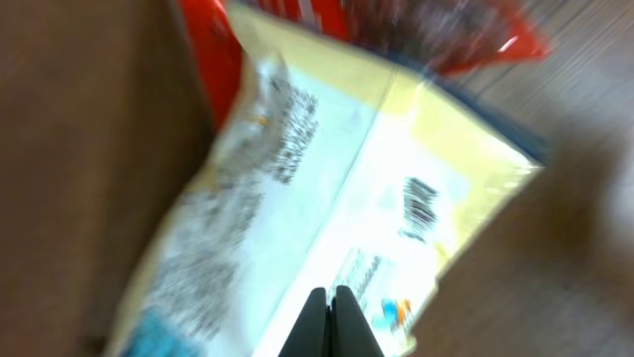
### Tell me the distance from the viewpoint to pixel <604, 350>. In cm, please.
The camera is 25.1cm from pixel <604, 350>.

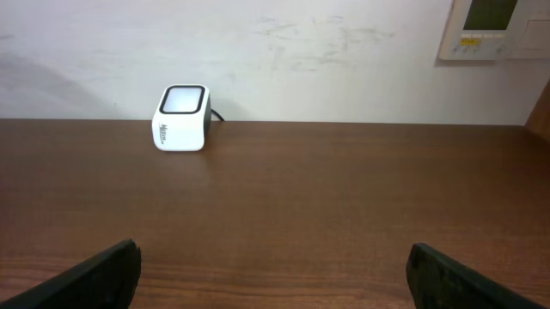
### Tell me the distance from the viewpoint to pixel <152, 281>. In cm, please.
The camera is 27.3cm from pixel <152, 281>.

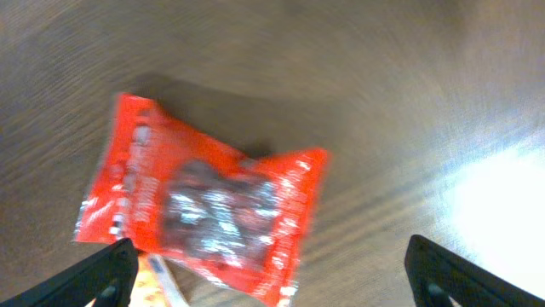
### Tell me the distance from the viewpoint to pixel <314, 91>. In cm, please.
The camera is 20.8cm from pixel <314, 91>.

